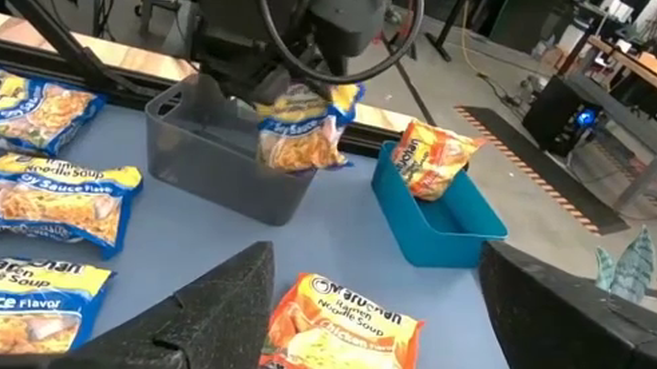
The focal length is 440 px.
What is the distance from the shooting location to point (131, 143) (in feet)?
1.760

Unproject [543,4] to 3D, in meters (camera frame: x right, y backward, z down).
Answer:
(2.402, -4.769, -2.004)

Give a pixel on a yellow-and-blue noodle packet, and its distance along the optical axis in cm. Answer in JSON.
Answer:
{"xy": [299, 129], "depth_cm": 44.6}

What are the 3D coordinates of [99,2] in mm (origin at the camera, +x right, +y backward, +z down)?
(-783, -1524, -626)

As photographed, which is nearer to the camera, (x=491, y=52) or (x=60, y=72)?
(x=60, y=72)

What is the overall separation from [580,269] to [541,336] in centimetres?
248.5

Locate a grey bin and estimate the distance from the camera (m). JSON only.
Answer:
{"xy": [236, 153], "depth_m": 0.465}

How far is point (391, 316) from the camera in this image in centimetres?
41.6

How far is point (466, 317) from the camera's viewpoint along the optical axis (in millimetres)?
491

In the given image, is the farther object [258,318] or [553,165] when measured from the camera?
[553,165]

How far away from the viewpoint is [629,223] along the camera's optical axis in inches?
110.50

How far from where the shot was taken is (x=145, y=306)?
1.234ft

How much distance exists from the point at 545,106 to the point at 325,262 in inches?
135.16

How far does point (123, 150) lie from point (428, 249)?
37.9 cm

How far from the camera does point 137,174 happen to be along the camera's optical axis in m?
0.463

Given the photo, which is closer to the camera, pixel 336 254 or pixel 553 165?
pixel 336 254

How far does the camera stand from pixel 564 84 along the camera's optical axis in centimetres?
324.6

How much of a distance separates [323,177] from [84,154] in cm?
29.2

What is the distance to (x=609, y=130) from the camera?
3.264 meters
